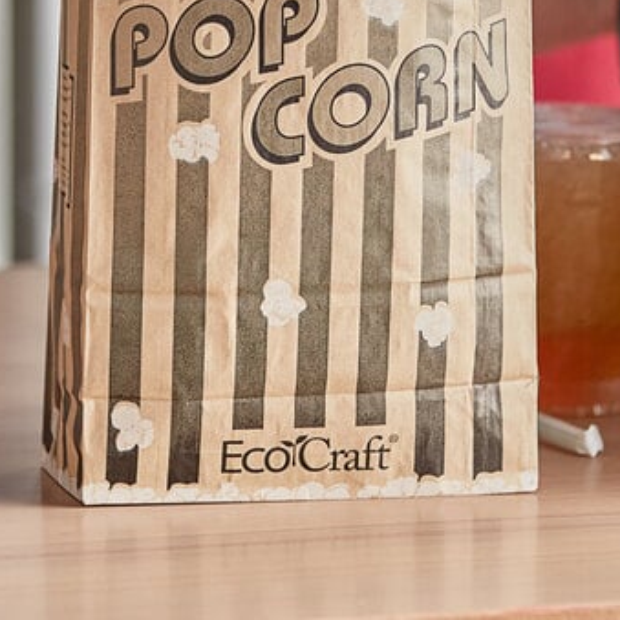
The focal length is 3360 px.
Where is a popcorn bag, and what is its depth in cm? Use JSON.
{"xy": [295, 136], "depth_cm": 105.4}
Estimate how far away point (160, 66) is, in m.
1.050
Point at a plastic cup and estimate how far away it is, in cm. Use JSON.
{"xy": [597, 249], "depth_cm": 116.2}
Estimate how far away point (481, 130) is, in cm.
106.9
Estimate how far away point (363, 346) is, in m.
1.067
